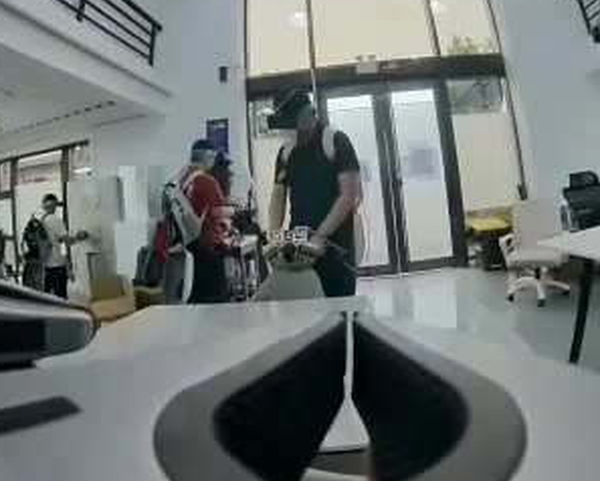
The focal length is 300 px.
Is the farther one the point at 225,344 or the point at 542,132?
the point at 542,132

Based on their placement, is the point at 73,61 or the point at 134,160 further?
the point at 134,160

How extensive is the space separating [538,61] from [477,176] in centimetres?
174.3

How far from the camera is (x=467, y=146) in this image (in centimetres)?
335.5

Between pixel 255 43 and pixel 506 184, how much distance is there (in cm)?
389.3

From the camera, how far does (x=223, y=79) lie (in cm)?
350.5

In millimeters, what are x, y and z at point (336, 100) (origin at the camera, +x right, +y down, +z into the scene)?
(431, -1757, 3539)

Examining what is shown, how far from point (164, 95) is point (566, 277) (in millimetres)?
5162

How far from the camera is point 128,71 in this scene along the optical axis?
295.5 centimetres

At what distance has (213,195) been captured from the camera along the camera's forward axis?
2.23 m

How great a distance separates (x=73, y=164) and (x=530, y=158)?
6.48 metres

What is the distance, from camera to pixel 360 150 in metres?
3.58

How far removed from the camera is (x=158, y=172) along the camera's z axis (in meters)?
3.71

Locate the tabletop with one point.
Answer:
(182, 326)

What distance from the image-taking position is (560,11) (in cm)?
240.7

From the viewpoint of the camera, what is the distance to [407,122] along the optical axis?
11.342 feet

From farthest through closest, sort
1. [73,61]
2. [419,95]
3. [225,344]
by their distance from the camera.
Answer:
[419,95] > [73,61] > [225,344]

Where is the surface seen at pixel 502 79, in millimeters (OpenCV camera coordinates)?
(2657, -2031, 3081)
